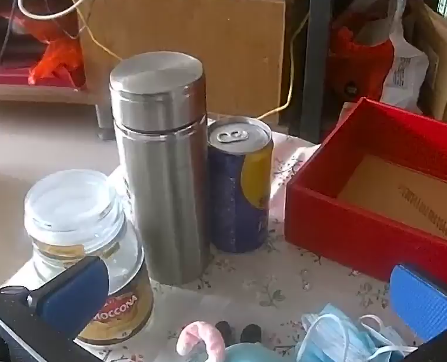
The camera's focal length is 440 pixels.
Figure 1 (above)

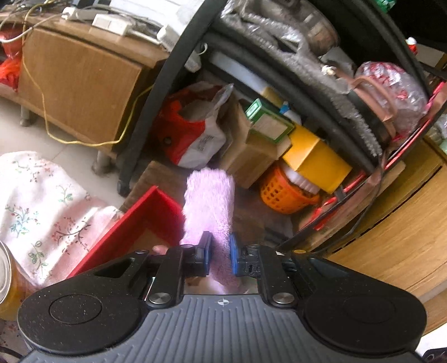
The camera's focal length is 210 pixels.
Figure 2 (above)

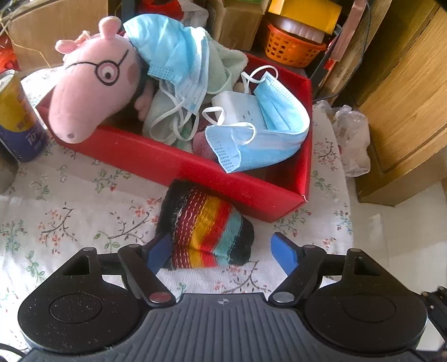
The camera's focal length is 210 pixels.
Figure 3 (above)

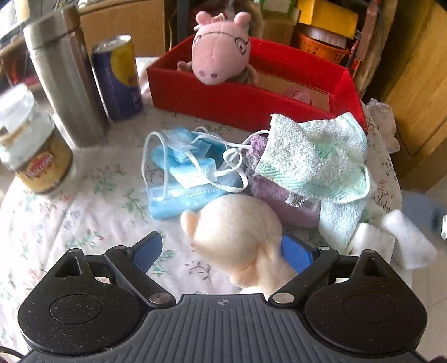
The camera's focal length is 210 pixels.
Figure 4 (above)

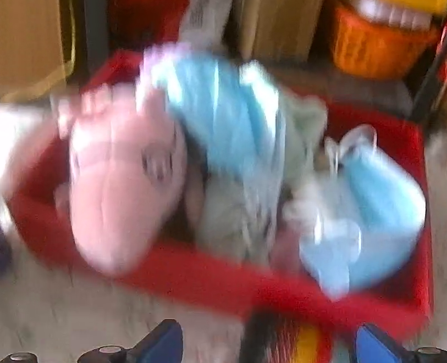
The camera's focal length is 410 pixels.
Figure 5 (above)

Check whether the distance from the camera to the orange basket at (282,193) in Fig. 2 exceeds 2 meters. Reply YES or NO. NO.
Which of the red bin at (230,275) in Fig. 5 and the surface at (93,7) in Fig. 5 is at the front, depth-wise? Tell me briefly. I'd say the red bin at (230,275) in Fig. 5.
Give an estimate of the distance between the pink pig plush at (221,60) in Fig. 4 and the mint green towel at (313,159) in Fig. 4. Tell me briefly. Estimated: 0.125 meters.
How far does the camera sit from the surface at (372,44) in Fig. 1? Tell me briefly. That's 0.697 meters.
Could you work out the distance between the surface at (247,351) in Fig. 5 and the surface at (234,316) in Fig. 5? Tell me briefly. 0.041 meters or so.
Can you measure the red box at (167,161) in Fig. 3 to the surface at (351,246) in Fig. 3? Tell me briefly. About 0.237 meters.
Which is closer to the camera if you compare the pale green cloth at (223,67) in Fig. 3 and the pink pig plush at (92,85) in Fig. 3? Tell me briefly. The closer one is the pink pig plush.
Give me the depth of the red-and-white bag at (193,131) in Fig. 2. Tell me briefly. It's 0.497 meters away.
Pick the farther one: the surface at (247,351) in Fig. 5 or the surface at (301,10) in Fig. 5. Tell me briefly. That's the surface at (301,10) in Fig. 5.
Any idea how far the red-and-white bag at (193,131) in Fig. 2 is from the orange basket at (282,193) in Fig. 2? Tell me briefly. Around 0.344 meters.
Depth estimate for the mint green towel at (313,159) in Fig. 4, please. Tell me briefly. Depth: 0.134 meters.
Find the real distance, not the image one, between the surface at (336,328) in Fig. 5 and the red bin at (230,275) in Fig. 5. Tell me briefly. approx 0.080 meters
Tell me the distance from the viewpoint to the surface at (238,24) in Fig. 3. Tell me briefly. 0.465 meters, roughly.
